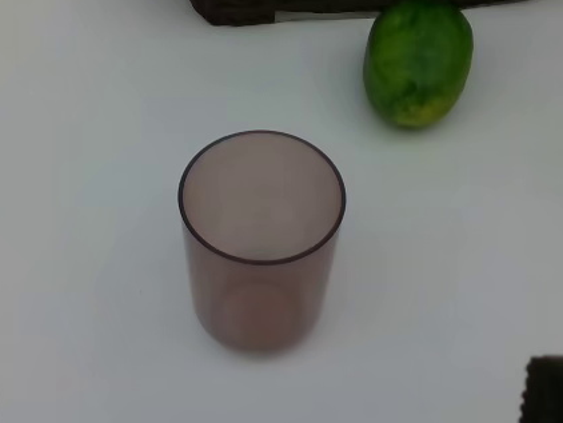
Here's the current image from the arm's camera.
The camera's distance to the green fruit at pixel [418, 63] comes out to 452 millimeters.
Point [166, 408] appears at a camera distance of 390 millimeters.
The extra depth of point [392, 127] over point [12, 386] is 103 millimeters.
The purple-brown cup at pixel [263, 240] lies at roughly 390 millimeters from the camera.
